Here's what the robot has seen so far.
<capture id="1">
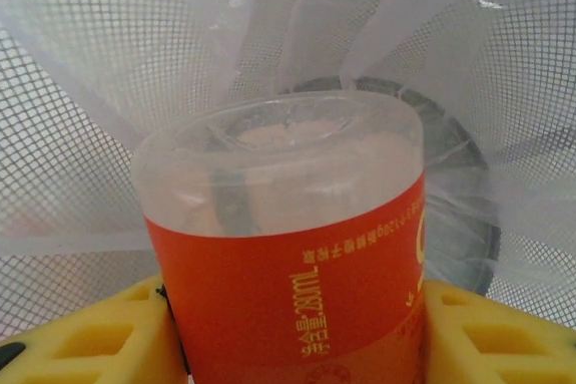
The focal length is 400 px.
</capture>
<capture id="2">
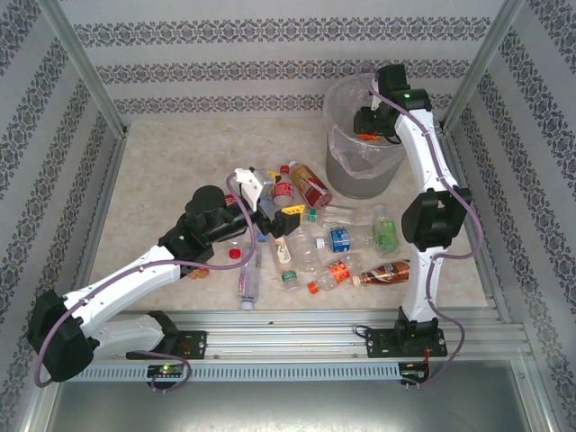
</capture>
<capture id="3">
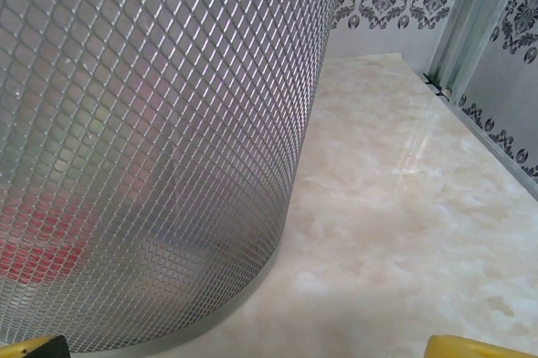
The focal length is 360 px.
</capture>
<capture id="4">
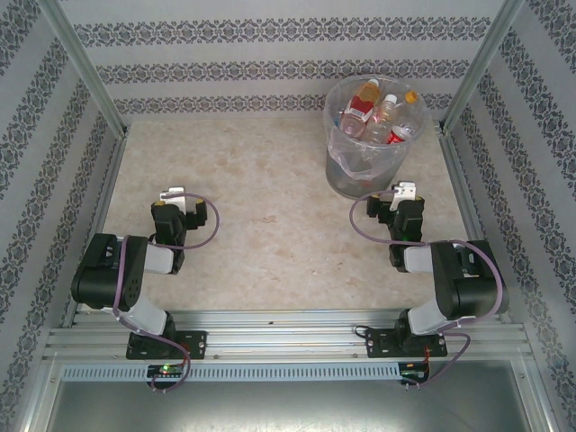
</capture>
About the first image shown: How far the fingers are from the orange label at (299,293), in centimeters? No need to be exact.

3

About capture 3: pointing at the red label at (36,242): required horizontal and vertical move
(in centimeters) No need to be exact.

left by 6, up by 2

